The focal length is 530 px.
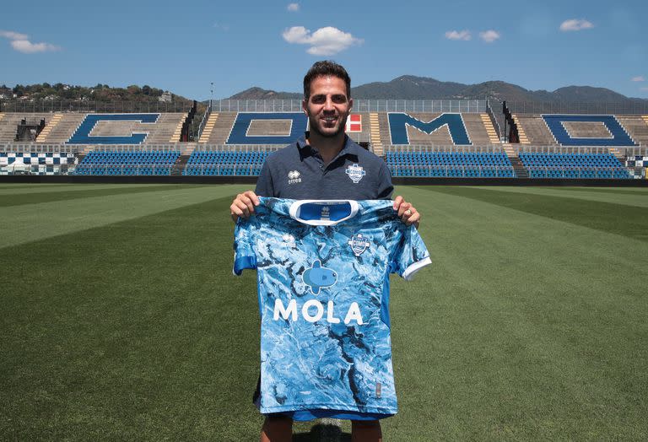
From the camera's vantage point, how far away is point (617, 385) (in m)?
3.28

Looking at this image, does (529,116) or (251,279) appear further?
(529,116)

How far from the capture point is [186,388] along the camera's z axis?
320cm

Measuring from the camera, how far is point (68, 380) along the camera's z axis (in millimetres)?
3281

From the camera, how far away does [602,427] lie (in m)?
2.78

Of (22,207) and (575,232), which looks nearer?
(575,232)

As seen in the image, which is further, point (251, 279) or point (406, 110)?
point (406, 110)

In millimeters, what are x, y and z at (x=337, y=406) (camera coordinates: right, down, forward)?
(59, 778, 2217)

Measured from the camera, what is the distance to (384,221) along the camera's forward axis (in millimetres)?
2355

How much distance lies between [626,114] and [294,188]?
163 ft

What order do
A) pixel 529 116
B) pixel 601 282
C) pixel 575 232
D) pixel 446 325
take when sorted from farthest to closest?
pixel 529 116
pixel 575 232
pixel 601 282
pixel 446 325

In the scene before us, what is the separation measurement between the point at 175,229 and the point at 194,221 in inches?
50.8

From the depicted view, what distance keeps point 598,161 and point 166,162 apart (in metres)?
30.2

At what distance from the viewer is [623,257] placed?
24.0ft

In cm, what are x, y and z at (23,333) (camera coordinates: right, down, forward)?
(-234, 88, 410)

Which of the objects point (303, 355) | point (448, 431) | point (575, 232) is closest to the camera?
point (303, 355)

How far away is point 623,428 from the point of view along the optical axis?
9.10 ft

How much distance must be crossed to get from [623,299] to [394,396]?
13.2ft

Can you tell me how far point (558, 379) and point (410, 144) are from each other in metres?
37.5

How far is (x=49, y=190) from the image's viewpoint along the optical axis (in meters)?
21.9

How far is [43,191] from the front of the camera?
20484 millimetres

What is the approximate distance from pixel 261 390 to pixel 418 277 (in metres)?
4.30

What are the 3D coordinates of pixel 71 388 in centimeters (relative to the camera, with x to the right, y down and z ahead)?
(-153, 101, 318)
